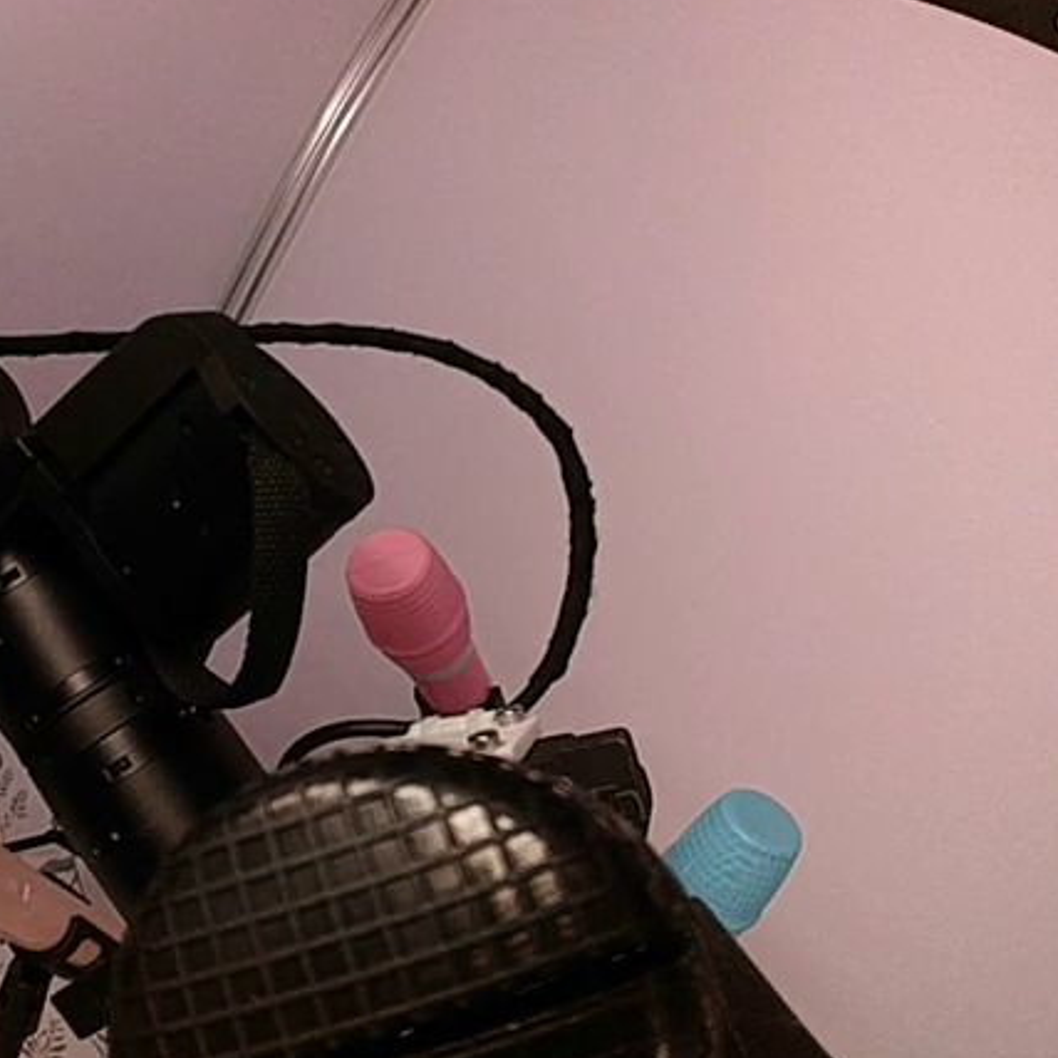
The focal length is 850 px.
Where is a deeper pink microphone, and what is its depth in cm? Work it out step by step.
Position in the image: (412, 603)
Endpoints: (372, 643), (466, 604)
Apparent size = sqrt((466 - 372)^2 + (643 - 604)^2) = 102 px
True size ≈ 4.2 cm
Distance from the camera = focal length * true size / apparent size = 850 * 4.2 / 102 = 35.0 cm
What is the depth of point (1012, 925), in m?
0.460
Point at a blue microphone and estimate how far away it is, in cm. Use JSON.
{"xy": [737, 851], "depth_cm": 26.4}
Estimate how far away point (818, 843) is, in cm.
54.8
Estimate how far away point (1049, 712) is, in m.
0.470
